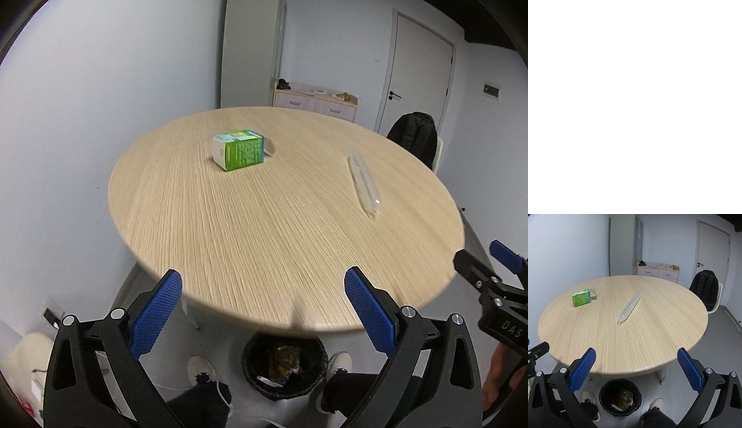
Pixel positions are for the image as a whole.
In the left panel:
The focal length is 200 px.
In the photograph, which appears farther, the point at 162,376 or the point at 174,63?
the point at 174,63

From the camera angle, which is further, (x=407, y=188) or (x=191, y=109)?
(x=191, y=109)

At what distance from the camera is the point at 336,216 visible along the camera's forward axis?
9.57 inches

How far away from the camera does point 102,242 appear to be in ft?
2.085

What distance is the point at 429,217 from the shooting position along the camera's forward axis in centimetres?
26.0

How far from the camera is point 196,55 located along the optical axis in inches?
36.31

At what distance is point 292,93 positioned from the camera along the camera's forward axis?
159.5 cm

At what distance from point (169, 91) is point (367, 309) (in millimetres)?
1155

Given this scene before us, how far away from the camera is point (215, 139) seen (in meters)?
0.300

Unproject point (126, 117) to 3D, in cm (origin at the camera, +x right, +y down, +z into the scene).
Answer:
(-54.8, -40.0, 61.9)

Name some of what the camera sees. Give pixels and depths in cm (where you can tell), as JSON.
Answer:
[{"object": "clear plastic wrapper", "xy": [364, 183]}, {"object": "wall socket", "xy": [53, 315]}, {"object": "round wooden table", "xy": [264, 230], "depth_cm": 21.6}, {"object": "black bin", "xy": [284, 366], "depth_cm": 58.0}]

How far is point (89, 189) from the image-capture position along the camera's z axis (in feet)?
1.749

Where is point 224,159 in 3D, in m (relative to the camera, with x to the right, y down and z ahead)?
(-0.057, -0.086, 0.295)

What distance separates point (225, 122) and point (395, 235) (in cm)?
49.9

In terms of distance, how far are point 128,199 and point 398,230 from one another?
0.377m

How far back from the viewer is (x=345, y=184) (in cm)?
30.5

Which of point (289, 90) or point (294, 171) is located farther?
point (289, 90)

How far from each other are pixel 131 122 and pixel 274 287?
873 millimetres
